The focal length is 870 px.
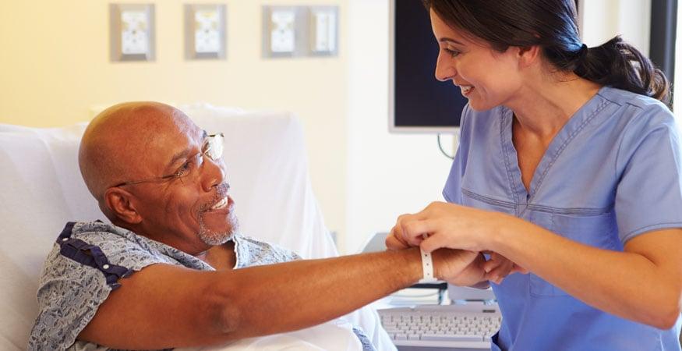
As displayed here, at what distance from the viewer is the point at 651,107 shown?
147 cm

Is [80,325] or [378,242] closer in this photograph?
[80,325]

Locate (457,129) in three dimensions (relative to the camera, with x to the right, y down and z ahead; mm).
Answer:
(336, -131, 2508)

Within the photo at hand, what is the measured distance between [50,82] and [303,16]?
2.92ft

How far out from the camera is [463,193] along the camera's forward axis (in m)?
1.76

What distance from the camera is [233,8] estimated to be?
3.00 metres

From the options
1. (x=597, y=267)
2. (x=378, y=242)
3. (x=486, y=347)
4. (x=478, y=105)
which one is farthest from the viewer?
(x=378, y=242)

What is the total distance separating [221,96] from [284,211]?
96 cm

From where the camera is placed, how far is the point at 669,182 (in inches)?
54.1

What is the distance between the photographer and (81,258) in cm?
146

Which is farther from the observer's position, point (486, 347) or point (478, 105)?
point (486, 347)

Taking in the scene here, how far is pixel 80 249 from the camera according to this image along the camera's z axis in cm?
147

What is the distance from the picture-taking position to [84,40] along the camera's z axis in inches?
115

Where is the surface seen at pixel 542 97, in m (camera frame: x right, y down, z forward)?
(0.37, -0.14, 1.58)

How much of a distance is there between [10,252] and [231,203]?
42 centimetres

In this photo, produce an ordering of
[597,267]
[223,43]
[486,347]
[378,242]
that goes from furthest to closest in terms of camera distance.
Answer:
1. [223,43]
2. [378,242]
3. [486,347]
4. [597,267]

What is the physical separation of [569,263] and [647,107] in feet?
1.09

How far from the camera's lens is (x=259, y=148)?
2188 mm

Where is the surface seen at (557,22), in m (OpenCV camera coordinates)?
(0.37, -0.26, 1.50)

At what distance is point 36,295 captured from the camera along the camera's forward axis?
1.62m

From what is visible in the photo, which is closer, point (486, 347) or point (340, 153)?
point (486, 347)

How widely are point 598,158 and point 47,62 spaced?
2.04 m

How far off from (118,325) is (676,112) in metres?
2.25
